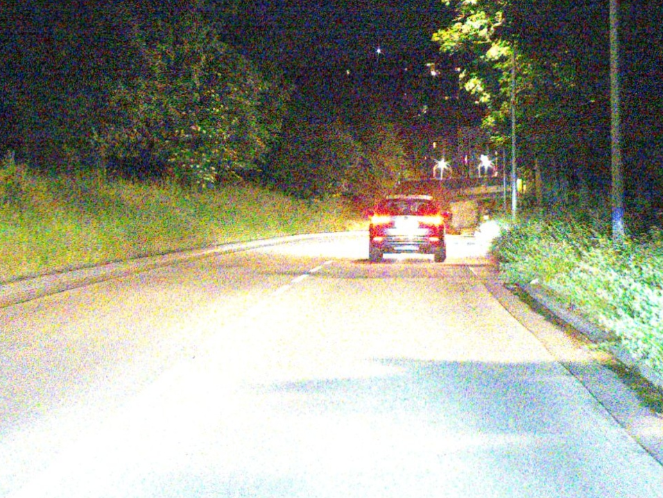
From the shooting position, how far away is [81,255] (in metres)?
40.2

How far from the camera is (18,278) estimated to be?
1332 inches

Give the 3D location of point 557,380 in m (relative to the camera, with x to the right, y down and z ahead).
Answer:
(1.84, 1.06, 19.29)

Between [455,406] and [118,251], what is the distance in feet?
94.4

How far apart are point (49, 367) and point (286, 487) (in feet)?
25.8

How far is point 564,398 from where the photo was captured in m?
17.7

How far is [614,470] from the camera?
13087 millimetres

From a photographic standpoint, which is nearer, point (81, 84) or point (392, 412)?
point (392, 412)

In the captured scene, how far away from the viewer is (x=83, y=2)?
59157mm

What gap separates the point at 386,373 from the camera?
64.1 feet

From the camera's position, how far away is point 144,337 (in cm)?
2388

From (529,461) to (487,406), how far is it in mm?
3437

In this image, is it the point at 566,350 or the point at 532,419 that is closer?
the point at 532,419

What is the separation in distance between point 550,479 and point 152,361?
866cm

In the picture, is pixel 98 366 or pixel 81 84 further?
pixel 81 84

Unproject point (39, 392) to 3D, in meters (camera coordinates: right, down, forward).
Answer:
(-2.15, 1.05, 17.62)

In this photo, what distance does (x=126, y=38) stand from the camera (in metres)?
59.4

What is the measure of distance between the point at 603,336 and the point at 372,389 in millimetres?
7569

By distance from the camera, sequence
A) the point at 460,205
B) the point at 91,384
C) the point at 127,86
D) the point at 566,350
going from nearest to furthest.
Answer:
the point at 91,384 → the point at 566,350 → the point at 460,205 → the point at 127,86

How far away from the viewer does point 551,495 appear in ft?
39.4

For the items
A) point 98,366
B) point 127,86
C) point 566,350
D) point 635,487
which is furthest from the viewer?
point 127,86

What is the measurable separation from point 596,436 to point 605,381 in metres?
4.31

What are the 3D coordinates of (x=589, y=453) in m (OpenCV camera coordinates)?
(1.52, 1.20, 14.03)
